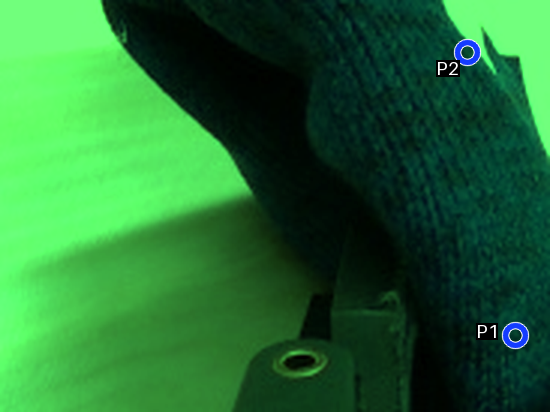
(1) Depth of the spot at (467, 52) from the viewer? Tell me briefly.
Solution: Roughly 8.0 centimetres.
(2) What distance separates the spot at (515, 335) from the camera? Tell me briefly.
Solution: Somewhere near 7.4 centimetres.
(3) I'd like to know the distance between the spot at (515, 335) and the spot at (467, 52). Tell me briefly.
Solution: Somewhere around 3.6 centimetres.
